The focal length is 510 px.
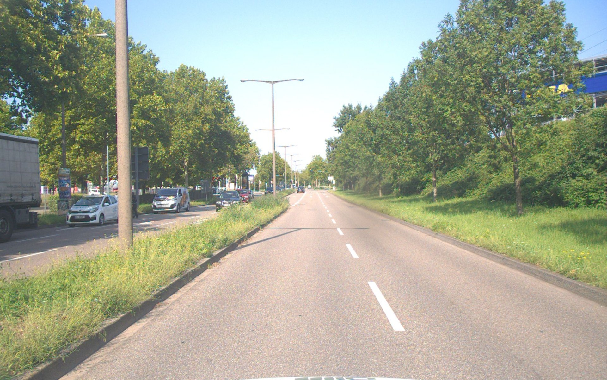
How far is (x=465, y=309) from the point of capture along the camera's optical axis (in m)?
6.67

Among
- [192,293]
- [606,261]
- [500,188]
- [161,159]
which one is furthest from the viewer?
[161,159]

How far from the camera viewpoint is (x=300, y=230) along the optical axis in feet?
63.3

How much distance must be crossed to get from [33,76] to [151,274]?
16.2m

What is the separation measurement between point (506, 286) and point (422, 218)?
12.6 metres

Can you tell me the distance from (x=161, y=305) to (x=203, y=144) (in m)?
51.5

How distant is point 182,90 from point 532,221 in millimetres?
46467

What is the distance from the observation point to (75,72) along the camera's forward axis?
2209 centimetres

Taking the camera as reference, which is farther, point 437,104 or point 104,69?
point 104,69

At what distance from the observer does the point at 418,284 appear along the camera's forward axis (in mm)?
8559

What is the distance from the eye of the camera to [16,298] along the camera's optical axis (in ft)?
17.8

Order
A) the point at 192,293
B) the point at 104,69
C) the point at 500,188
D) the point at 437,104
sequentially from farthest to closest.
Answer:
the point at 104,69 → the point at 500,188 → the point at 437,104 → the point at 192,293

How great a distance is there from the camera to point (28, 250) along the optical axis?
14197 millimetres

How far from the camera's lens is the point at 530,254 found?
33.0ft

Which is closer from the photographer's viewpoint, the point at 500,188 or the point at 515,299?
the point at 515,299

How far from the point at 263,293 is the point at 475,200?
2467 centimetres

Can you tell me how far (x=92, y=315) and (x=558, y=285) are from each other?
7.10 meters

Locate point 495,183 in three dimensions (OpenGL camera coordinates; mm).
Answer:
(11551, 227, -31556)

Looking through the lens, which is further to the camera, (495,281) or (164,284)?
(495,281)

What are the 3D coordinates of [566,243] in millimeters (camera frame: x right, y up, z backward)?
(5483, -1158, -10861)

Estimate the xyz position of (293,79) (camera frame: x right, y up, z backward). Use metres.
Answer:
(-1.26, 8.53, -42.73)

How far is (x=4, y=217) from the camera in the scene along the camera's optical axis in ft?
55.6

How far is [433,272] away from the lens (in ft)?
31.1
